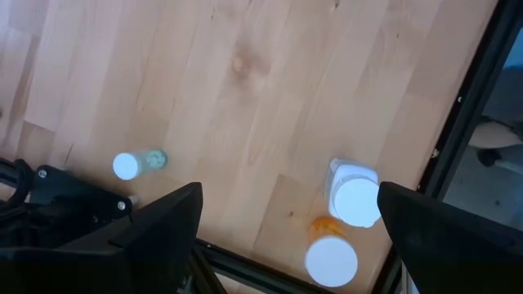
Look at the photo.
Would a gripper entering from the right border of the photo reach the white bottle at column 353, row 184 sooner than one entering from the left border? yes
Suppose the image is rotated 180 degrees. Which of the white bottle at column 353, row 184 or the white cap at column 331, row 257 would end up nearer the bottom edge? the white bottle
